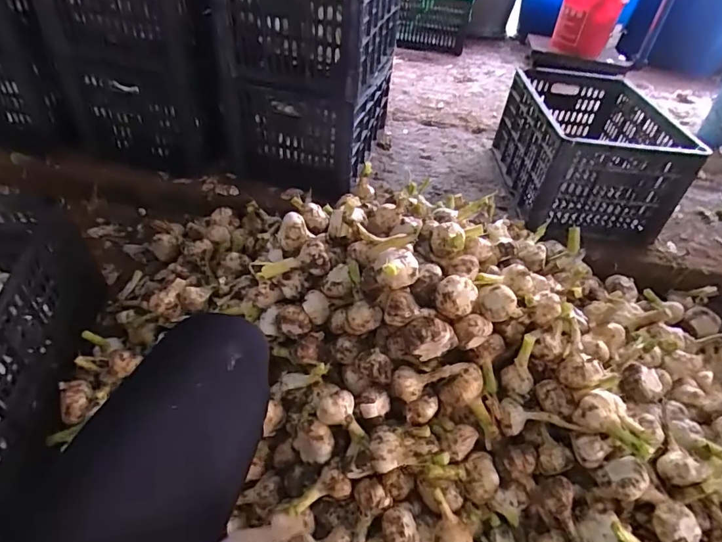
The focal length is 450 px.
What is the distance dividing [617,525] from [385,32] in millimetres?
1027

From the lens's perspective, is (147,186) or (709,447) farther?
(147,186)

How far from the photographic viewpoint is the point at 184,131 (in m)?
1.002

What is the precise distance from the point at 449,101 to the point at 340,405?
1.528m

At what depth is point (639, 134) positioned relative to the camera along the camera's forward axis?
1137 mm

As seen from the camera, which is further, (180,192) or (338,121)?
(180,192)

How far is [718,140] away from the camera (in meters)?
1.506

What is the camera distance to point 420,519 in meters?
0.558

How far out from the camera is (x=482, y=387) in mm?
573

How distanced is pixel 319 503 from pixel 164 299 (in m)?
0.420

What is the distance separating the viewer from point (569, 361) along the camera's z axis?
1.842 ft

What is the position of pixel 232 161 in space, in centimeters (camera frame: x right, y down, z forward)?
(-30.8, -26.2, 106.2)

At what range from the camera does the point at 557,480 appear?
52.0 centimetres

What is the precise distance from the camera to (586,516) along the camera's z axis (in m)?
0.514

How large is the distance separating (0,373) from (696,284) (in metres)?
1.291

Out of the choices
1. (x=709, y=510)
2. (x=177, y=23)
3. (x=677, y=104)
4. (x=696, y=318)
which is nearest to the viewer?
(x=709, y=510)

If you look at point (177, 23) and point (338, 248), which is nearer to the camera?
point (338, 248)

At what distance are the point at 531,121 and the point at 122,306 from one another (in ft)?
3.324

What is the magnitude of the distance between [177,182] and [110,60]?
0.900 ft

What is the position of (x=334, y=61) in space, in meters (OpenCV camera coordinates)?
(-0.055, -0.439, 0.927)

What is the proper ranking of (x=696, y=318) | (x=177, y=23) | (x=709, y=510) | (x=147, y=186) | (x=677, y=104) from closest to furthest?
(x=709, y=510) → (x=177, y=23) → (x=696, y=318) → (x=147, y=186) → (x=677, y=104)

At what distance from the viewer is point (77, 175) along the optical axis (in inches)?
42.06

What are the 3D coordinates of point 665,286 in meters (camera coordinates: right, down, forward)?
(0.681, 0.034, 0.995)
